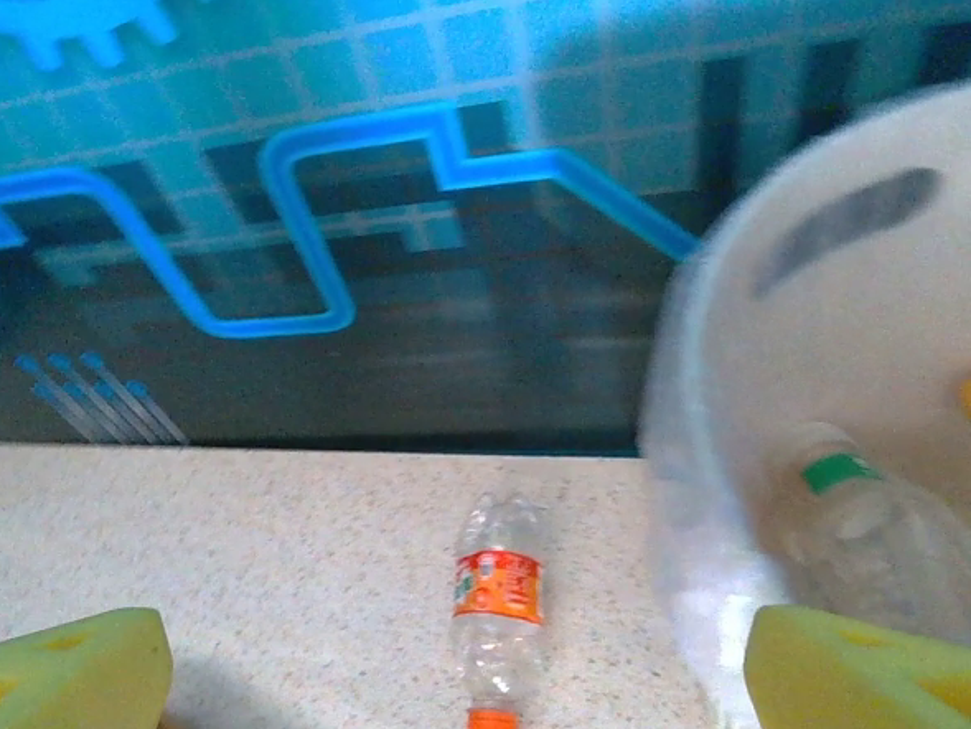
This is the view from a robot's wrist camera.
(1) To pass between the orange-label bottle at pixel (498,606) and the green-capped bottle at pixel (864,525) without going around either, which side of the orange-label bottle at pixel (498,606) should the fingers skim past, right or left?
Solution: right
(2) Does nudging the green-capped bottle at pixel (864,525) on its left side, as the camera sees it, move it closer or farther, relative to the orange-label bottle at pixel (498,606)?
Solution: farther
